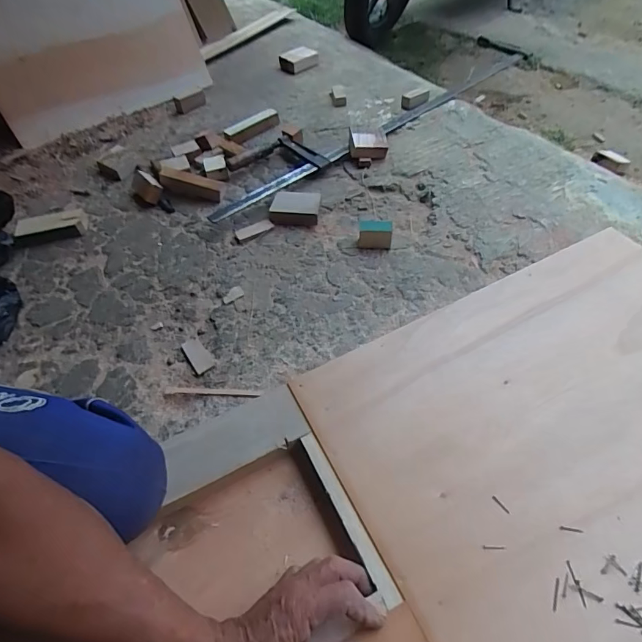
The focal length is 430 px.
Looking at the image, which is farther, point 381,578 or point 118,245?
point 118,245

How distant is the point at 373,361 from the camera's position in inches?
21.12

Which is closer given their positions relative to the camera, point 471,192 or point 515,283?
point 515,283

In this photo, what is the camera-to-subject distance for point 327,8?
1.829 m

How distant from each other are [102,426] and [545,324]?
518 millimetres

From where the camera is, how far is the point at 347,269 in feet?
2.583

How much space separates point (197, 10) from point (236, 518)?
5.001ft

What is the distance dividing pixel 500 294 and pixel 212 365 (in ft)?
1.424

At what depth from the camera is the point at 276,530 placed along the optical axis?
45.5 centimetres

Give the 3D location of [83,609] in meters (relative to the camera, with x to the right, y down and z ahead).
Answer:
(-0.160, 0.195, 0.293)

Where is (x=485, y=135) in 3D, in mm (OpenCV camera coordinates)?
(384, -434, 1013)

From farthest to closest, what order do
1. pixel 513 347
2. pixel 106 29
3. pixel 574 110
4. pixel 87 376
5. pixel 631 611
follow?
pixel 574 110 → pixel 106 29 → pixel 87 376 → pixel 513 347 → pixel 631 611

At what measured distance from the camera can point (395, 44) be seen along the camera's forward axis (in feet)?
5.419

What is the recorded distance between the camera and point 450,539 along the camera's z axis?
1.345 ft

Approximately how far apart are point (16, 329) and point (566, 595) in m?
0.851

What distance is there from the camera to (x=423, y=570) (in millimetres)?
396

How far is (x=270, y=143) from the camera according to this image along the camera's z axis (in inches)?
40.79

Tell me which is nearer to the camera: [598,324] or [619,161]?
[598,324]

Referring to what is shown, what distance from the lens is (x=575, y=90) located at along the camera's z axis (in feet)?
4.269

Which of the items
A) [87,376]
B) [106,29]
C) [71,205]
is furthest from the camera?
[106,29]

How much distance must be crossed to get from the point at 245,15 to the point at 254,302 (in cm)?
148.3

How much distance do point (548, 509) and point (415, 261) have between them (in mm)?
472

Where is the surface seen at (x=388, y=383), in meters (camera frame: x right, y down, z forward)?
(0.081, 0.075, 0.518)
